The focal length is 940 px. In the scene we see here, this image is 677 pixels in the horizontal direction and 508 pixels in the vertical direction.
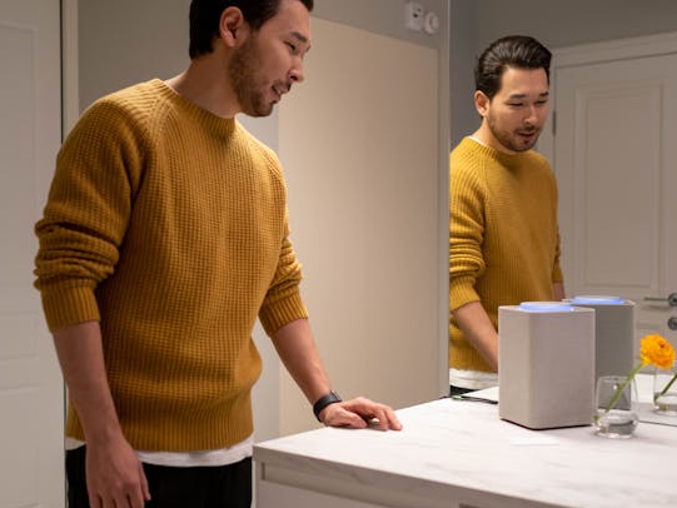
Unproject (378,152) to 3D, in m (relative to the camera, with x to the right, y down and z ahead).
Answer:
(0.11, -0.27, 2.47)

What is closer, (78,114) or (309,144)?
(309,144)

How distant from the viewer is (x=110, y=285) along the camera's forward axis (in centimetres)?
142

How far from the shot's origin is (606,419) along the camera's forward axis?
4.91 feet

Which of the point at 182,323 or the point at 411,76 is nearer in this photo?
the point at 182,323

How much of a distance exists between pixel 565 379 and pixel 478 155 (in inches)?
26.9

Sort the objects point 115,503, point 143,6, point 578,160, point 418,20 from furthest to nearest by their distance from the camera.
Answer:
point 143,6 → point 418,20 → point 578,160 → point 115,503

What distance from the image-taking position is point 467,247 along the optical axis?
2155 millimetres

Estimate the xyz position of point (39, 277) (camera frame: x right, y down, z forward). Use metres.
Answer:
(-0.43, 0.03, 1.35)

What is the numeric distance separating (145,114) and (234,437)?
1.76ft

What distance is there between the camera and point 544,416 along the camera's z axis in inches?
60.6

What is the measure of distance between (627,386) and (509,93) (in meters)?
0.68

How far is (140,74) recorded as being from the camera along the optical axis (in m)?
2.98

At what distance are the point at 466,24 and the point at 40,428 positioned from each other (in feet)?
6.97

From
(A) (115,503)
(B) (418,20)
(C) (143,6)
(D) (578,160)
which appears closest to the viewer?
(A) (115,503)

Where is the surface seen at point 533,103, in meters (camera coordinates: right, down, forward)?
(0.38, -0.30, 1.84)

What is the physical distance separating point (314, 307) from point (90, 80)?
1.32 m

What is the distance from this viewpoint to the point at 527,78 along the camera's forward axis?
1.87 m

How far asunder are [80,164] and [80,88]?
202cm

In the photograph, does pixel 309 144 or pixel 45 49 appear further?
pixel 45 49

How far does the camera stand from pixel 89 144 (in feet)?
4.48

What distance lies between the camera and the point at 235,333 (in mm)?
1511

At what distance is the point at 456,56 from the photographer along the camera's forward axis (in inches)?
83.5
